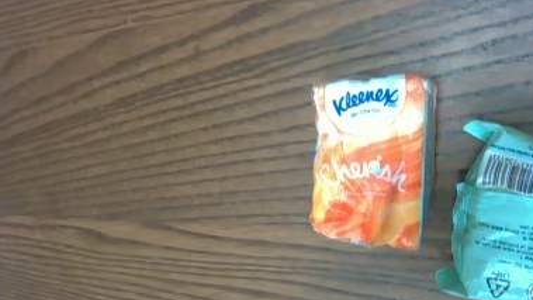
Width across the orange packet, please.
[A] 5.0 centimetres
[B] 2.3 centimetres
[A] 5.0 centimetres
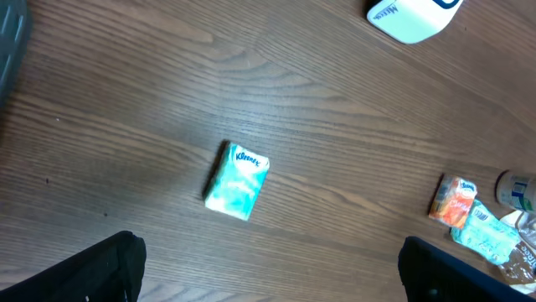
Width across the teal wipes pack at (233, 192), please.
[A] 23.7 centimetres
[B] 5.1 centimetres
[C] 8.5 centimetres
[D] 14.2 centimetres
[B] 5.1 centimetres
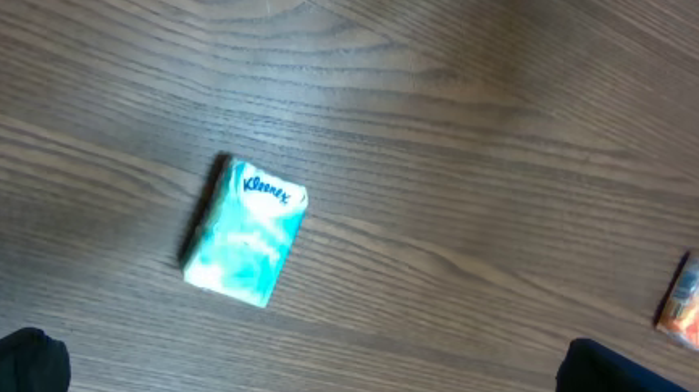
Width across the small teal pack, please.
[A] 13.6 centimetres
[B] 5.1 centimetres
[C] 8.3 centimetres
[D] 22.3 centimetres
[B] 5.1 centimetres
